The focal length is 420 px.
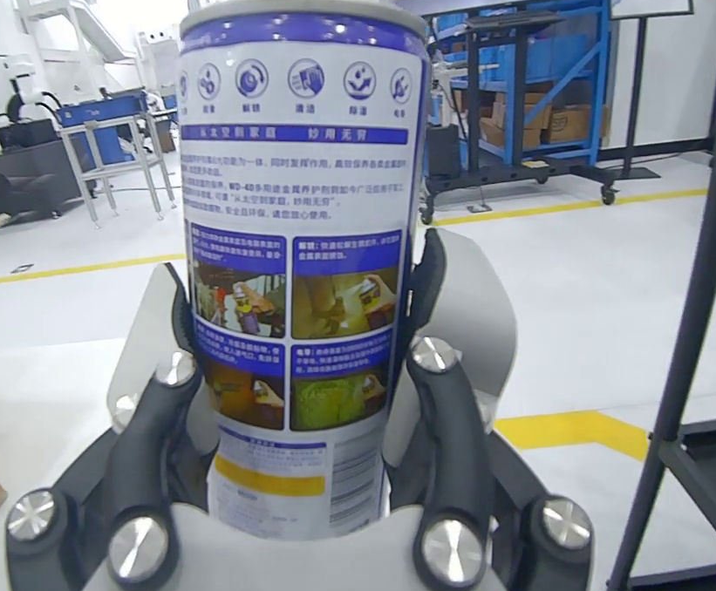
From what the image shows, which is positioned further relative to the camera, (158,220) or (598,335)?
(158,220)

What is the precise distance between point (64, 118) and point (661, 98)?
4558mm

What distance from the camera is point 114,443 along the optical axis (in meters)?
0.071

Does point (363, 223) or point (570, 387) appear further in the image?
point (570, 387)

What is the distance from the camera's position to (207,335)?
0.317 feet

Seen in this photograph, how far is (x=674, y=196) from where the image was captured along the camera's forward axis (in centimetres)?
227.7

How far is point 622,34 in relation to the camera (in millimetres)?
2689

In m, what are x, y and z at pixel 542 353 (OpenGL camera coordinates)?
(0.546, -0.175, -1.302)

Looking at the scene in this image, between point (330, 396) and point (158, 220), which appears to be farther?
point (158, 220)

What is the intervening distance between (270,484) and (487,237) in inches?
84.83

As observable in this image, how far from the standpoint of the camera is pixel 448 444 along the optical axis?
0.072 m

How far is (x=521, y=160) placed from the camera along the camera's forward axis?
2783 mm

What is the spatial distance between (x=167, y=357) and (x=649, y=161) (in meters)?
3.577

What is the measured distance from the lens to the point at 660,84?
9.383 ft

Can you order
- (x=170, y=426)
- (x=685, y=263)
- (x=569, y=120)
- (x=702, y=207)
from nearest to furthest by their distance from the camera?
(x=170, y=426) → (x=685, y=263) → (x=702, y=207) → (x=569, y=120)

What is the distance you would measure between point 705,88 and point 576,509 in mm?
3935

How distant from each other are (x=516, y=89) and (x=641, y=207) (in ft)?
3.239

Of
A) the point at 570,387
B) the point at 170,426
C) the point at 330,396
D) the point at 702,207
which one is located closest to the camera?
the point at 170,426

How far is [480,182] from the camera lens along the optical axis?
2578 mm

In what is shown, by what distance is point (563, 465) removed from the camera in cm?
96.9

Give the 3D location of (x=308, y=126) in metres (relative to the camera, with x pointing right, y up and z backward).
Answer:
(-0.010, 0.032, -0.077)

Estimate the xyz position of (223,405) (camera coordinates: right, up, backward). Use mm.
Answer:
(-33, -27, -100)

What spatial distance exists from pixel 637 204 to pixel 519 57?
1044mm
